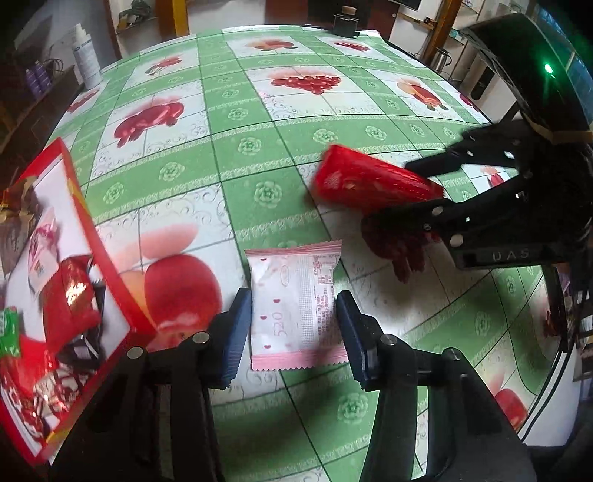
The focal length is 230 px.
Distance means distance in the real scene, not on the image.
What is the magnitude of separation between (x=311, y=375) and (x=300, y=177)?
0.133m

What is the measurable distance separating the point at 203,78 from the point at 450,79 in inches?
103.14

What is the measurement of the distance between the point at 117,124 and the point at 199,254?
0.718ft

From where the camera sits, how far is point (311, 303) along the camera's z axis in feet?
0.375

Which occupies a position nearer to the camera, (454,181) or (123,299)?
(123,299)

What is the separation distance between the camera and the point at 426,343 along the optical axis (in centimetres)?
12.2

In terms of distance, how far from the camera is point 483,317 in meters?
0.131

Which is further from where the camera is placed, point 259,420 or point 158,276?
point 158,276

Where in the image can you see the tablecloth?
[230,156]

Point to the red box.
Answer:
(92, 237)

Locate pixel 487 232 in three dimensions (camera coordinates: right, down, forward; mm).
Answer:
(89, -5, 77)

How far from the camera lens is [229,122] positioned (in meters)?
0.187

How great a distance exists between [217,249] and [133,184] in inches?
3.96

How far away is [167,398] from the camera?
9.5 cm

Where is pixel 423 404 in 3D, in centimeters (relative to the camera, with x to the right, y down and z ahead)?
(8.6, 10.7, 10.4)

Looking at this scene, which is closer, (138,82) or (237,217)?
(237,217)

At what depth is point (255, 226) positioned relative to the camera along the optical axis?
0.145 m

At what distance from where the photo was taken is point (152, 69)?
251 millimetres

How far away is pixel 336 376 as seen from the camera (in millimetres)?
112

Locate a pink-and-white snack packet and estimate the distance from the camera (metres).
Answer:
[294,303], 0.114 metres
